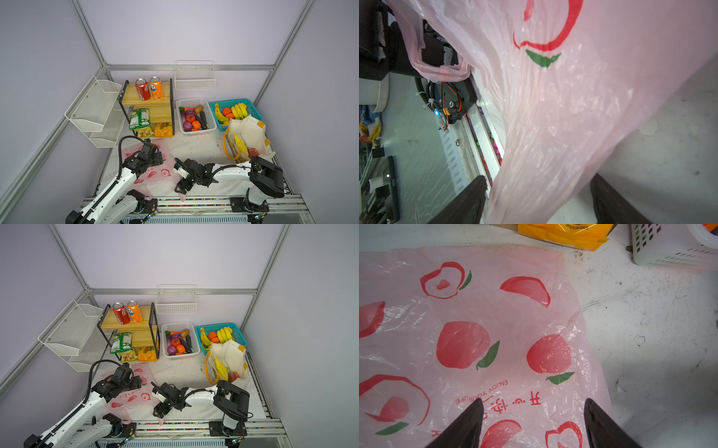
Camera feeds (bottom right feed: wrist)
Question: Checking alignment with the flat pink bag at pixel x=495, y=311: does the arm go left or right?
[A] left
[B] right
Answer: A

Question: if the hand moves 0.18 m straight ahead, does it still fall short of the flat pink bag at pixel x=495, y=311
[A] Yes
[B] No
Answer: B

